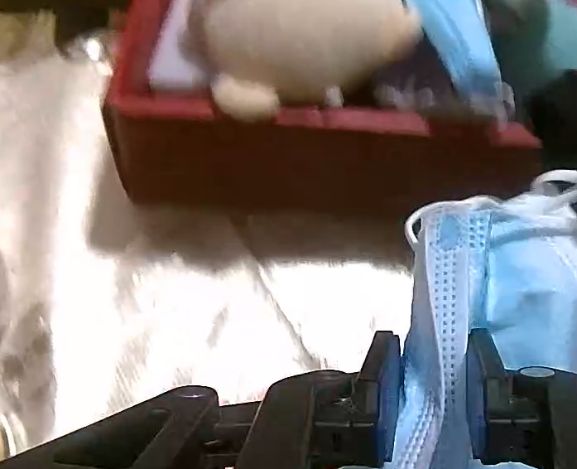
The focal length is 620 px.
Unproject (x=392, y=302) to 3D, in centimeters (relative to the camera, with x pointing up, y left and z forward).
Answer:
(-3.0, -4.6, 27.1)

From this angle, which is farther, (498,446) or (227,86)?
(227,86)

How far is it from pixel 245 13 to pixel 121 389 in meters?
0.157

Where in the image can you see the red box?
(305, 151)

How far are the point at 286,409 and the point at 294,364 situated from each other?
0.166 m

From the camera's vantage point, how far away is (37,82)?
314 millimetres

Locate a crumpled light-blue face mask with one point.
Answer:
[504,275]

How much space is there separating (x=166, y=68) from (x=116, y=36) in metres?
0.095

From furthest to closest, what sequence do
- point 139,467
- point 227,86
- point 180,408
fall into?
point 227,86, point 180,408, point 139,467

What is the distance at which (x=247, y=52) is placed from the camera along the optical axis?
0.224 metres

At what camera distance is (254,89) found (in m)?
0.226

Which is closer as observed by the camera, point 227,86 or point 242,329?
point 227,86

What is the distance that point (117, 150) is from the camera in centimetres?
25.3

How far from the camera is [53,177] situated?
289mm

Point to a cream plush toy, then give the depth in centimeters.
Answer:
[297, 18], 22.3 centimeters

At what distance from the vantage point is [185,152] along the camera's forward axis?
252 millimetres

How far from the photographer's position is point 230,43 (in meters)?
0.226

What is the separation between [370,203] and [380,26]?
8.5cm

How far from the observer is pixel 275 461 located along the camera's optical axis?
0.257 feet

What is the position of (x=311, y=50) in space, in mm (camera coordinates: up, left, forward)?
(68, -7, 224)
